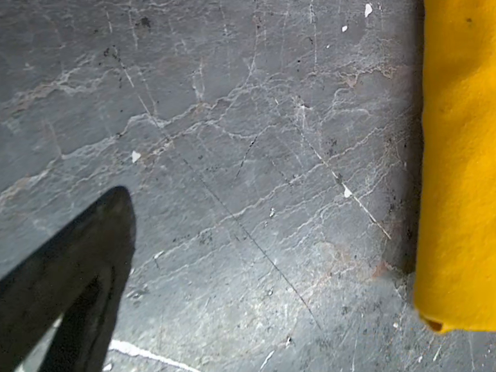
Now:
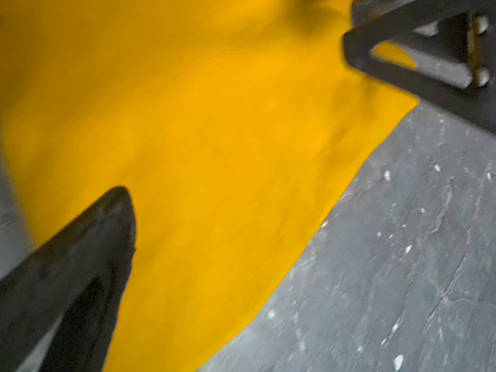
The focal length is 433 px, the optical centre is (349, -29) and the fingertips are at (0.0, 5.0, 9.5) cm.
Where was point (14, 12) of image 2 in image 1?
[481, 21]
